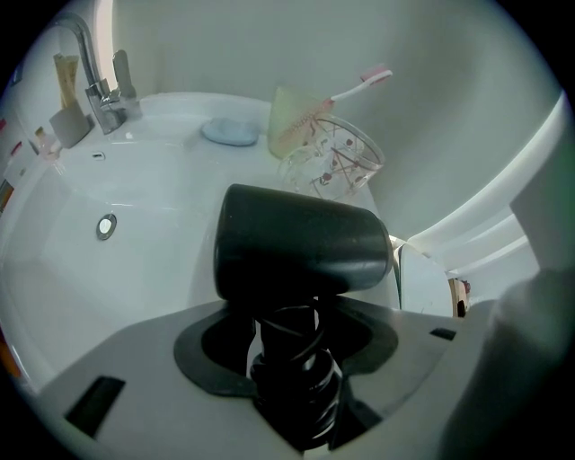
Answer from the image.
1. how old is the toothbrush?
Can't tell the toothbrush's age from a photo.
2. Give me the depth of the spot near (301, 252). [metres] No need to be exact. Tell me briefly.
I'd estimate 0.07 m.
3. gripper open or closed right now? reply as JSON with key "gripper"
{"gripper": "closed"}
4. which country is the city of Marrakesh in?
Morocco
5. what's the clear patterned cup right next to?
a pale green cup
